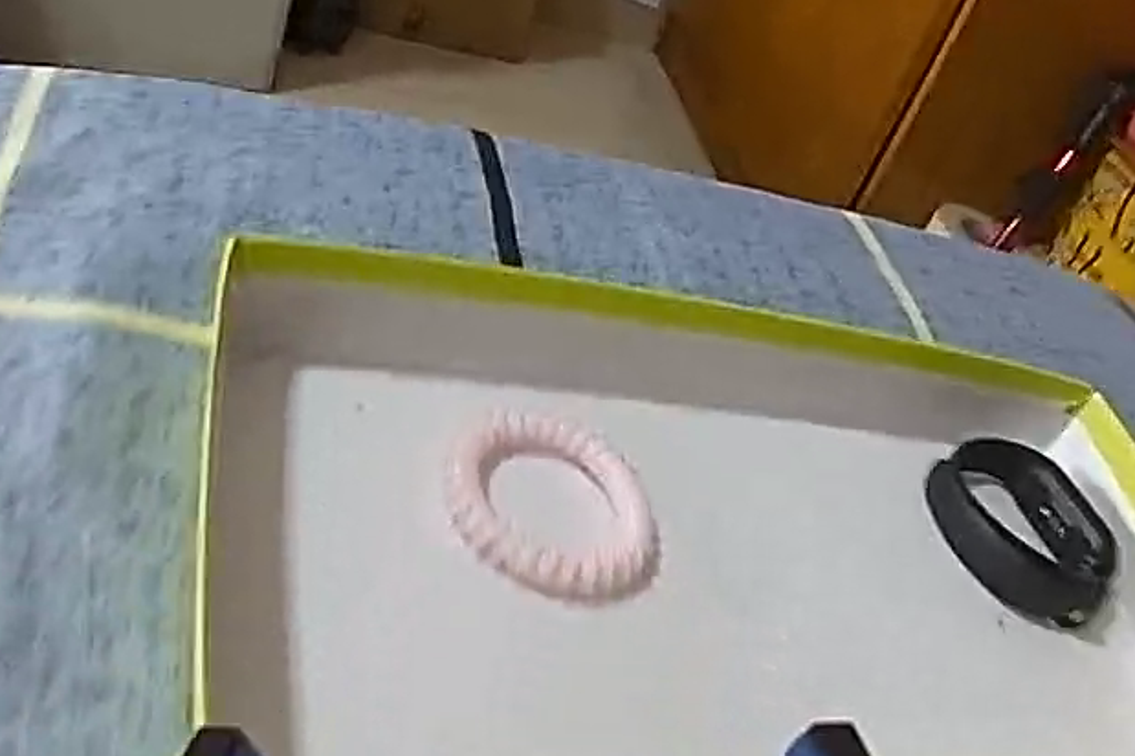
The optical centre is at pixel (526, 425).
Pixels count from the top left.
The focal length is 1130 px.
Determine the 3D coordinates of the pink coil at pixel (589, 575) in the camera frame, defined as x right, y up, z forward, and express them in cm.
(1.6, -2.7, 25.6)
